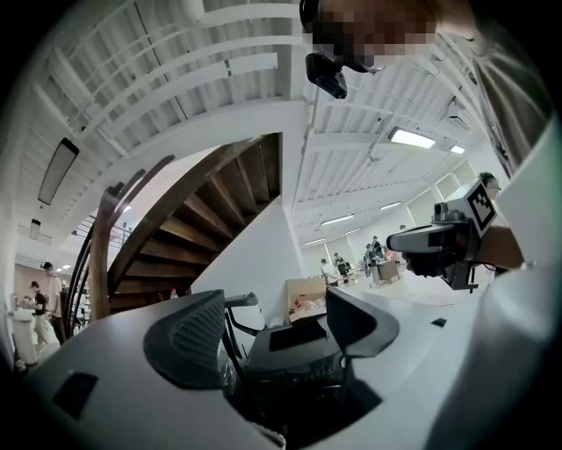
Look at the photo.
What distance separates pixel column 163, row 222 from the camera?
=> ~77.2 centimetres
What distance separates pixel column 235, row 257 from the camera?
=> ~185.4 centimetres
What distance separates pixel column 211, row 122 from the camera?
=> ~74.2 centimetres
